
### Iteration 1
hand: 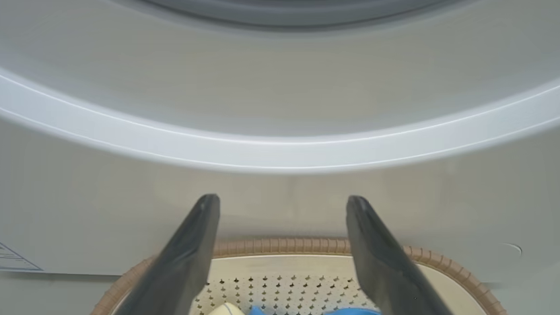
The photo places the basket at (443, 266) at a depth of 251mm.

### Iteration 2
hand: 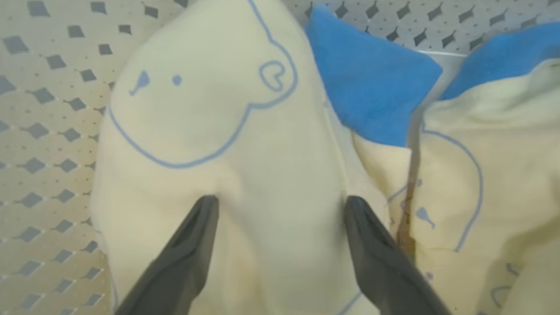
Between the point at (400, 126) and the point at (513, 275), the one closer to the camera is the point at (513, 275).
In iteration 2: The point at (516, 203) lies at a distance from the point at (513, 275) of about 22mm.
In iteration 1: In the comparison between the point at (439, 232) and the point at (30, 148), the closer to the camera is the point at (30, 148).
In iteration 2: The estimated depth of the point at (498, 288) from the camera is 99mm.
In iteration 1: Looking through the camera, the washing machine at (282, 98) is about 170mm away.
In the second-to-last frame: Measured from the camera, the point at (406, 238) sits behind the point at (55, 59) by 103mm.
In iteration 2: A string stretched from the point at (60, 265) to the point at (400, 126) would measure 154mm.
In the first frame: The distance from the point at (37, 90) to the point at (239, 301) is 233mm.
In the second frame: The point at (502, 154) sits 114mm from the camera.
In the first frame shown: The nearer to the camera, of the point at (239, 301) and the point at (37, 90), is the point at (37, 90).
